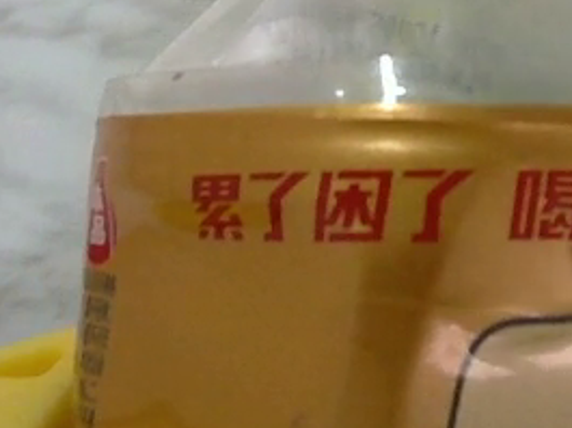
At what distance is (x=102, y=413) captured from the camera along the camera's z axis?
0.218 ft

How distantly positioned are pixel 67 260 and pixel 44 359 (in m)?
0.362

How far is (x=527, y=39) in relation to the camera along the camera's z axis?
5.9cm

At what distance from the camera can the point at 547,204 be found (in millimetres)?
54

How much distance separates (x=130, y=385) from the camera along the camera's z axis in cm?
6.2

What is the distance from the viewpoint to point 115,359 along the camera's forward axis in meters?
0.064

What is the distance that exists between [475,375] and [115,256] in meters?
0.027

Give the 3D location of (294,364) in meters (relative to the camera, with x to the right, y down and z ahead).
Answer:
(0.001, 0.009, 0.055)

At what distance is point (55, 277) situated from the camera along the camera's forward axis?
0.436m

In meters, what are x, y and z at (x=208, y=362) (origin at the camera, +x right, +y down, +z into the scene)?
(-0.005, 0.009, 0.057)

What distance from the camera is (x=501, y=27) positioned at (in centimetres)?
6.0

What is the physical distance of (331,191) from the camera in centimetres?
5.4

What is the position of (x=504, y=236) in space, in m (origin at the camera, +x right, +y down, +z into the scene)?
(0.014, 0.001, 0.054)

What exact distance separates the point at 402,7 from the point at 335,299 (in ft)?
0.073

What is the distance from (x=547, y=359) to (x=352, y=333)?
0.013 meters

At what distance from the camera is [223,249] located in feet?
0.186
